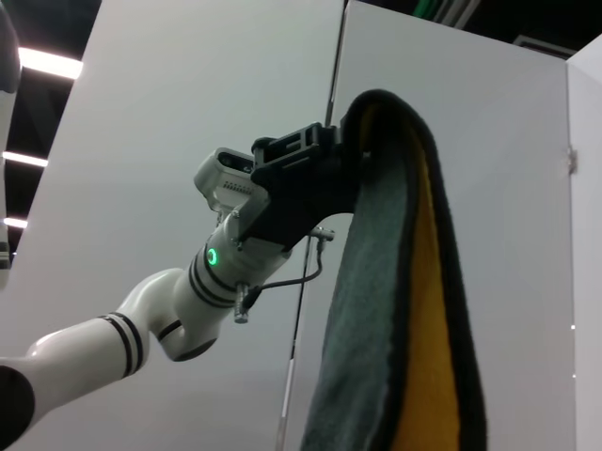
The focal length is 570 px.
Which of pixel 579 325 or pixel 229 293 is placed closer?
pixel 229 293

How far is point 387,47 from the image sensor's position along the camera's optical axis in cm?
88.3

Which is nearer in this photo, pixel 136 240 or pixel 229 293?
pixel 229 293

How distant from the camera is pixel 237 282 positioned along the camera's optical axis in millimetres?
477

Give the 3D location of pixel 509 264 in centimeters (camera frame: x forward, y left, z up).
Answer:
(82.6, -29.1, -5.4)

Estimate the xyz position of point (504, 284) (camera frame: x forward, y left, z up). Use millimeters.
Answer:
(815, -280, -81)

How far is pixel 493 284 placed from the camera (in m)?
0.81

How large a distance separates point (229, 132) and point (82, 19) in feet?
8.53

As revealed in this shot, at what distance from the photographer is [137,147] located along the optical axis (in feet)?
2.65

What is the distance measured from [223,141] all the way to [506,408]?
0.53 metres

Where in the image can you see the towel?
(405, 319)

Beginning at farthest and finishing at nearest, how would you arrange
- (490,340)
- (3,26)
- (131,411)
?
(490,340)
(131,411)
(3,26)

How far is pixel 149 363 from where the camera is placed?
0.70 meters

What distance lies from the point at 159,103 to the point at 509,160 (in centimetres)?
53.1

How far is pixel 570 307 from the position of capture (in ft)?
2.72

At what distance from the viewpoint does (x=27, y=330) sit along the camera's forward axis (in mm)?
708

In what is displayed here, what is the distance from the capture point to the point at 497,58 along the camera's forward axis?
92.1cm

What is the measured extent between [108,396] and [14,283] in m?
0.19
